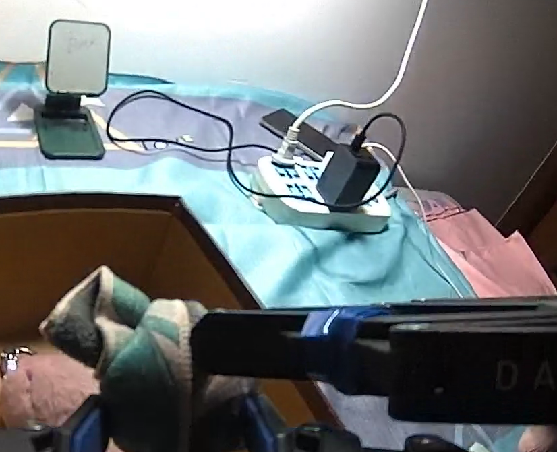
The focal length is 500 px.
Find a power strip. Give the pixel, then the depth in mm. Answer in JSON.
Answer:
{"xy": [319, 185], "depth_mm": 559}

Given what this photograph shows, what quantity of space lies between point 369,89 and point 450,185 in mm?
487

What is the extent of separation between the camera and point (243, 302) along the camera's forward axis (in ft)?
0.930

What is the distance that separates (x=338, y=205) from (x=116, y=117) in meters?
0.281

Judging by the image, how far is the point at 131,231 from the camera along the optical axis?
1.046 ft

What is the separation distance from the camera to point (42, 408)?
0.226 metres

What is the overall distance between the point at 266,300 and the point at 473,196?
1.096 metres

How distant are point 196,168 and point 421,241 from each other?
0.310m

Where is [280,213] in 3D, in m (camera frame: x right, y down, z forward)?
(0.003, -0.013, 0.532)

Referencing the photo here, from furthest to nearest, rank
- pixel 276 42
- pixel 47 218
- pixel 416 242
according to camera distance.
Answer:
pixel 276 42 → pixel 416 242 → pixel 47 218

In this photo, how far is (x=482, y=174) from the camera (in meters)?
1.299

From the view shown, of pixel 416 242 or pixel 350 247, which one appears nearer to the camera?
pixel 350 247

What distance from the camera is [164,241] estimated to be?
13.22 inches

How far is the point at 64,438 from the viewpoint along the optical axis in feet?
0.314

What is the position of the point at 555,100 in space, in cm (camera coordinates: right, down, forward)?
(78.8, -36.7, 122.7)

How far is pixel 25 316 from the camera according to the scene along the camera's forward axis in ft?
1.007

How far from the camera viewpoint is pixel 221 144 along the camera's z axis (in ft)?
2.032

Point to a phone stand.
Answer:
(74, 104)

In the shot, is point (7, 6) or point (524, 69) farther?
point (524, 69)

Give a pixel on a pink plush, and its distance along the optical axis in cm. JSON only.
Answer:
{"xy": [44, 387], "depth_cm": 23.1}
